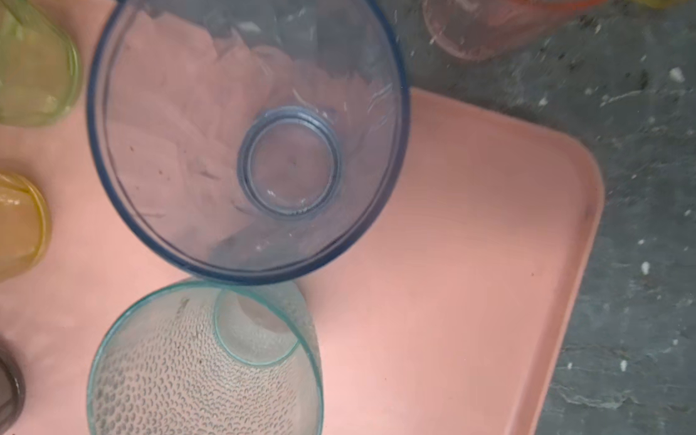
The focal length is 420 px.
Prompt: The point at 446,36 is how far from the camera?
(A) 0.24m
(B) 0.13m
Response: (A) 0.24m

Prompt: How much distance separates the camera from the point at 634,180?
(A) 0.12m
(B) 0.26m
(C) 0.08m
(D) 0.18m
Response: (B) 0.26m

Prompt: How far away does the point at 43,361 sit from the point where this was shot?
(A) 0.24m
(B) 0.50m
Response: (A) 0.24m

